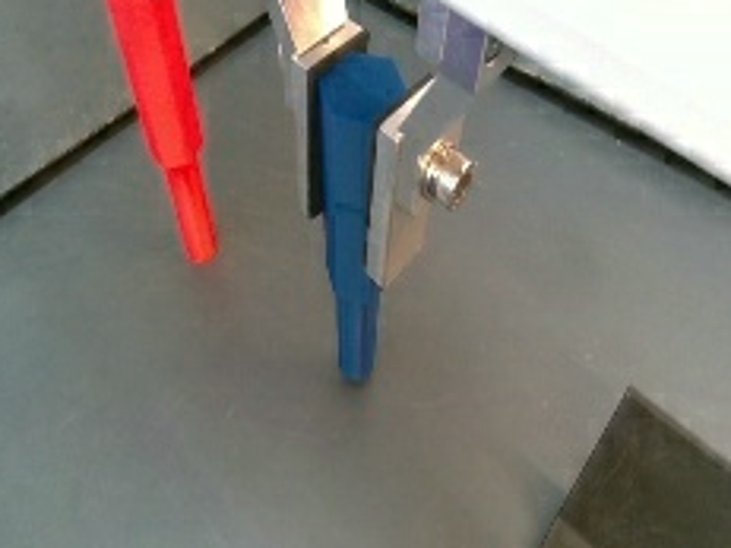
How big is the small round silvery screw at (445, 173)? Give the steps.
Physical span ~ 1.3 cm
Opposite edges: (418, 160), (469, 186)
Apparent span = sqrt((469 - 418)**2 + (186 - 160)**2) = 57 px
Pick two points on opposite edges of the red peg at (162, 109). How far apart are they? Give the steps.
Physical span ~ 2.0 cm
Opposite edges: (141, 114), (194, 103)
Apparent span = sqrt((194 - 141)**2 + (114 - 103)**2) = 54 px
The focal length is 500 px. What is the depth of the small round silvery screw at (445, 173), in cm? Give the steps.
Depth = focal length * physical span / apparent span = 500 * 1.3 / 57 = 11.4 cm
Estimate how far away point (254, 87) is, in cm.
31.0
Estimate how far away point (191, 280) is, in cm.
23.6
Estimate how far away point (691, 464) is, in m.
0.148
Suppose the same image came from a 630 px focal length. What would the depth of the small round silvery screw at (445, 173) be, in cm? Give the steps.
Depth = focal length * physical span / apparent span = 630 * 1.3 / 57 = 14.4 cm
